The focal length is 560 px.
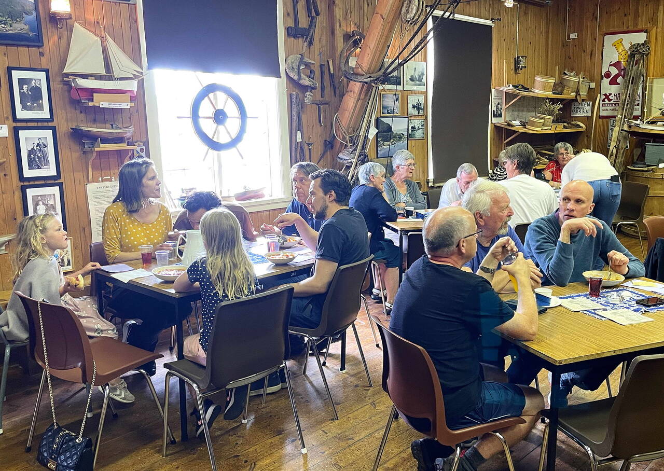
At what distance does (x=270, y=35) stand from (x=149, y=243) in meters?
2.67

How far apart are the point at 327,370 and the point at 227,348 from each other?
145 centimetres

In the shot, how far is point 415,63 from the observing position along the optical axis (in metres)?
6.90

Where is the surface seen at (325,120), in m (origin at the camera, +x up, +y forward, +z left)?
(1.25, 6.11, 0.07)

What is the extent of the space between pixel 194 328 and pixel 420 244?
1971 mm

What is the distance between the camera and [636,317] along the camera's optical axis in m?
2.35

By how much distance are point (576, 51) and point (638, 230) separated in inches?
150

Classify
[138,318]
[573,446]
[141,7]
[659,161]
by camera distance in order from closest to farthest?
[573,446]
[138,318]
[141,7]
[659,161]

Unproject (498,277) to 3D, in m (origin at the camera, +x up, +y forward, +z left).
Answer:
(-0.20, 2.67, -0.79)

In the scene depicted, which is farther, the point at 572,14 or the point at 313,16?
the point at 572,14

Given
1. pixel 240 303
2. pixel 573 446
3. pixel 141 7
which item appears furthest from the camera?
pixel 141 7

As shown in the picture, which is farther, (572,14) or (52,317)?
(572,14)

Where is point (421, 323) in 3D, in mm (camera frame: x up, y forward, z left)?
(-328, 2090, -332)

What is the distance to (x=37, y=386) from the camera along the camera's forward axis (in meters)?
3.57

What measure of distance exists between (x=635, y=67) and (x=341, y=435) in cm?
782

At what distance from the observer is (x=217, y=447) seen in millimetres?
2855

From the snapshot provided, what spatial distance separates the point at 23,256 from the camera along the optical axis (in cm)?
299

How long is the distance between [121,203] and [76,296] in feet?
3.10

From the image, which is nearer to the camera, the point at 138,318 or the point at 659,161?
the point at 138,318

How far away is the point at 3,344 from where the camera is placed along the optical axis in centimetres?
365

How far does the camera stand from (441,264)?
2127mm

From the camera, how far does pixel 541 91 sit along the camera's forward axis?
26.9ft

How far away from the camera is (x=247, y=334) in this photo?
2471 mm
